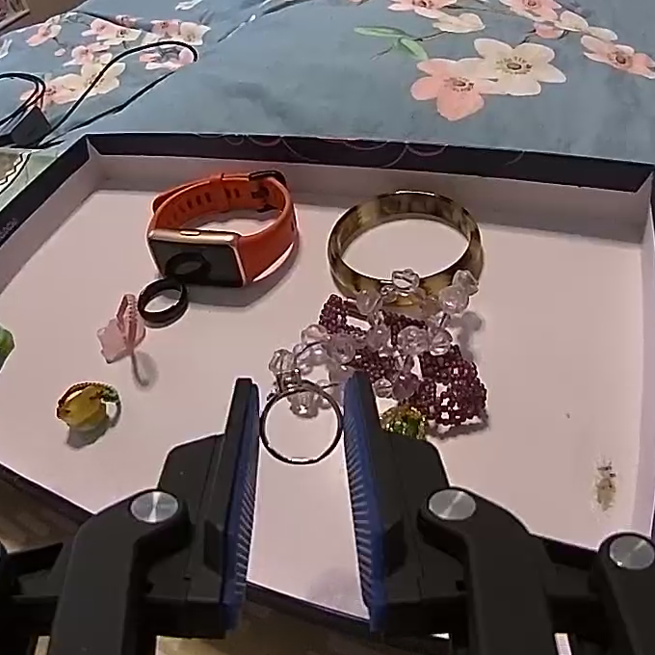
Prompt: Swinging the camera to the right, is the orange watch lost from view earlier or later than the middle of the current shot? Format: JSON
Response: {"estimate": "earlier"}

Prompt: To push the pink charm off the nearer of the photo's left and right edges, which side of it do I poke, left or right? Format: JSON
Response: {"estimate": "right"}

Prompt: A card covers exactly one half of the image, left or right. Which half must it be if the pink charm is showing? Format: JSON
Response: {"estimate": "right"}

